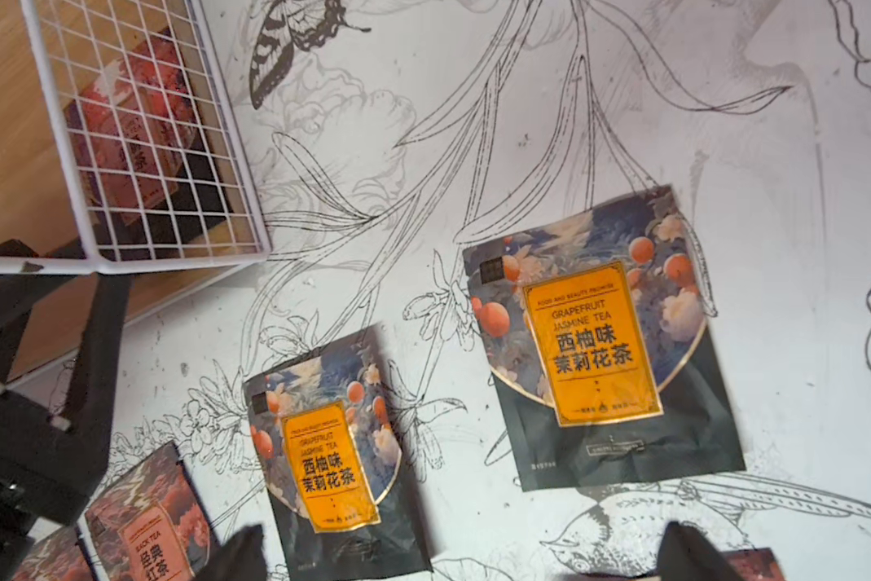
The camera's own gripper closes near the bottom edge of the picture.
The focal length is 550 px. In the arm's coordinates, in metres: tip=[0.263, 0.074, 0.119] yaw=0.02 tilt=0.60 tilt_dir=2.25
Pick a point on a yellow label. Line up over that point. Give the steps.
Yellow label: at (582, 308)
Going straight down, the gripper lands at: (584, 401)
Gap right in the picture ≈ -0.001 m
Gap up in the picture ≈ 0.031 m
Picture right, in the arm's axes = (cos(yaw), sin(yaw)) = (cos(0.02), sin(0.02)) = (1.000, 0.020)
Picture up, in the arm's axes = (-sin(yaw), cos(yaw)) = (-0.020, 1.000)
Move = gap right · picture right + gap up · picture up = -0.001 · (1.000, 0.020) + 0.031 · (-0.020, 1.000) = (-0.002, 0.031) m
Target = tip + move = (0.263, 0.074) + (-0.002, 0.031) = (0.261, 0.105) m
Length of the move = √((-0.002)² + 0.031²) = 0.031 m
Lined up already (within 0.02 m)? 0.031 ≥ 0.02, so no
